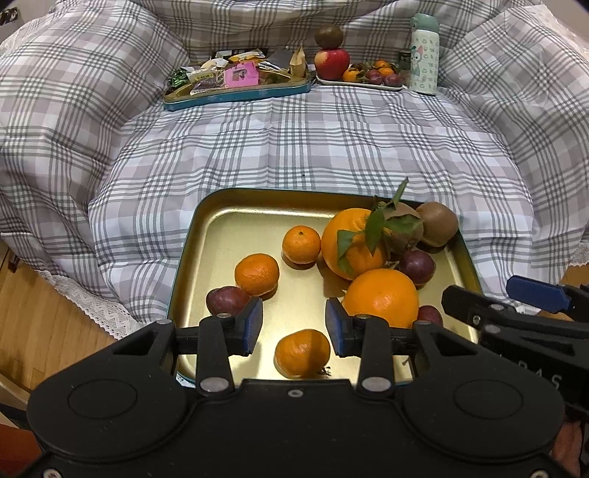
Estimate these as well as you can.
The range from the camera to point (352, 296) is 21.5 centimetres.
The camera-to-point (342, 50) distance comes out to 47.0 centimetres.
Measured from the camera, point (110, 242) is 31.8 centimetres away.
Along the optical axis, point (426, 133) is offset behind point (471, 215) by 9.7 centimetres.
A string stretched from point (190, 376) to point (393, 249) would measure 23.8 centimetres.
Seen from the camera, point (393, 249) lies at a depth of 28.2 centimetres.
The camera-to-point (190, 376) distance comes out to 20.5 centimetres.
